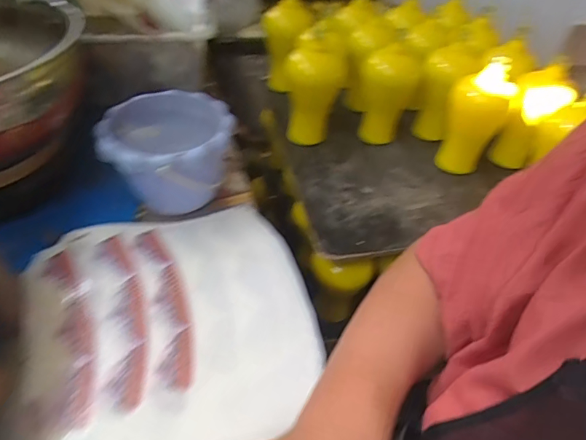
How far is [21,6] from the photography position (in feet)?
1.74

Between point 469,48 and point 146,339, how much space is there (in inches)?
30.51

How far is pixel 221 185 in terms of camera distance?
0.58 m

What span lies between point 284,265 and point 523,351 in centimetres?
31.0

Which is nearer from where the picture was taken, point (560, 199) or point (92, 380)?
point (560, 199)

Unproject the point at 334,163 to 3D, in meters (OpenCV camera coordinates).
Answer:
(0.080, -0.109, 0.788)

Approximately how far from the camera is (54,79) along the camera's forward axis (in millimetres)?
452

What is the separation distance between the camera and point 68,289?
0.44 m

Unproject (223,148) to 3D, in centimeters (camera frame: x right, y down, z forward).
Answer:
(-8.1, -8.4, 48.0)

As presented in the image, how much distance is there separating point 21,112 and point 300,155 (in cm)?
47.6

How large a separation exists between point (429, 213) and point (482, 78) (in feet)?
0.77

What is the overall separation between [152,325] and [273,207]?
0.69 meters

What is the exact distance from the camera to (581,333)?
0.19m

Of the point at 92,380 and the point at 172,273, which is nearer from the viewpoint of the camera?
the point at 92,380

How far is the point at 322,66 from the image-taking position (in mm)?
721

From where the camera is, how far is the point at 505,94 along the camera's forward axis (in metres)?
0.67

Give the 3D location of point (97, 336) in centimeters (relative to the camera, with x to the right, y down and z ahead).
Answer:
(-19.8, 11.8, 41.4)

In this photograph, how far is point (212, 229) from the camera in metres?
0.52

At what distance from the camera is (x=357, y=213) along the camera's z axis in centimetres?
68.1

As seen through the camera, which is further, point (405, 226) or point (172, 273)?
point (405, 226)

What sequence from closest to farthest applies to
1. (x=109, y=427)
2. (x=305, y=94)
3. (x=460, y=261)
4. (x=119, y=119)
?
1. (x=460, y=261)
2. (x=109, y=427)
3. (x=119, y=119)
4. (x=305, y=94)

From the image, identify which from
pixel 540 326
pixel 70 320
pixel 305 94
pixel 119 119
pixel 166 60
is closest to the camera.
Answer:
pixel 540 326

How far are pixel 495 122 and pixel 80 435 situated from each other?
30.76 inches
